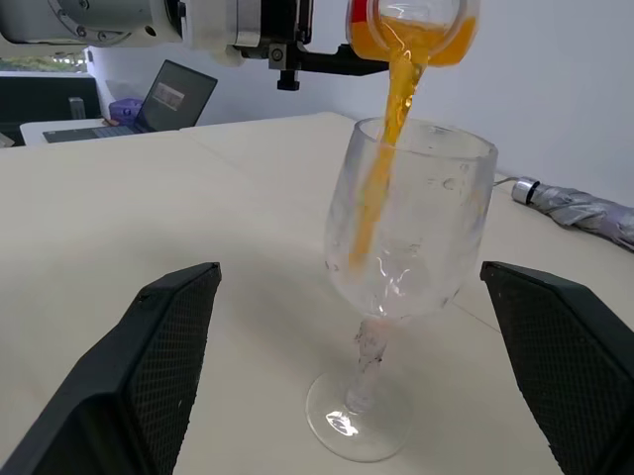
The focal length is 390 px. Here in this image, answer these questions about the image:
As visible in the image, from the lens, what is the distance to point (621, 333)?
0.210 feet

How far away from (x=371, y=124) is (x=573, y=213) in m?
0.45

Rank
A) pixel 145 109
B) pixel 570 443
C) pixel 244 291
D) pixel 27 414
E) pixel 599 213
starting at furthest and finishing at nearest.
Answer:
pixel 145 109, pixel 599 213, pixel 244 291, pixel 27 414, pixel 570 443

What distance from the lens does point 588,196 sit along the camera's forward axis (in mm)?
505

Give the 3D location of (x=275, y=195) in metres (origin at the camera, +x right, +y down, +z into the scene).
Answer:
(-0.048, -0.056, 0.509)

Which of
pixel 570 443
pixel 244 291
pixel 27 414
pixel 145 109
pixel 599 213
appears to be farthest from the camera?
pixel 145 109

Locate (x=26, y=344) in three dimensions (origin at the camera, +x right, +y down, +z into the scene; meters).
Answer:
(-0.196, 0.073, 0.262)

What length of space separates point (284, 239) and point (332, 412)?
0.675 feet

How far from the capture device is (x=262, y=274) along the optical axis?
35.4 centimetres

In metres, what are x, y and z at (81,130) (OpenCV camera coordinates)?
(-0.607, -0.285, 1.009)

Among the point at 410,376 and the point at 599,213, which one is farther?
the point at 599,213

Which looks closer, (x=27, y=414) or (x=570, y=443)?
(x=570, y=443)

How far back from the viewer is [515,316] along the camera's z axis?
0.287ft

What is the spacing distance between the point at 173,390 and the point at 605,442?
0.07 metres

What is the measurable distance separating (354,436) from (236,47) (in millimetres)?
241

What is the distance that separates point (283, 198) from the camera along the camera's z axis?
50.1 cm

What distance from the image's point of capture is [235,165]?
586mm

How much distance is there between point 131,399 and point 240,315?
0.827ft

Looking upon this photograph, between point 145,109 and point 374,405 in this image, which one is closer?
point 374,405

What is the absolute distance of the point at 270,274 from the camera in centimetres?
35.5

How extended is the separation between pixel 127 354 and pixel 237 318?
9.69 inches

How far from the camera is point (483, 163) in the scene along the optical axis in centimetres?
15.2

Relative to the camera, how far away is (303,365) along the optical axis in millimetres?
268
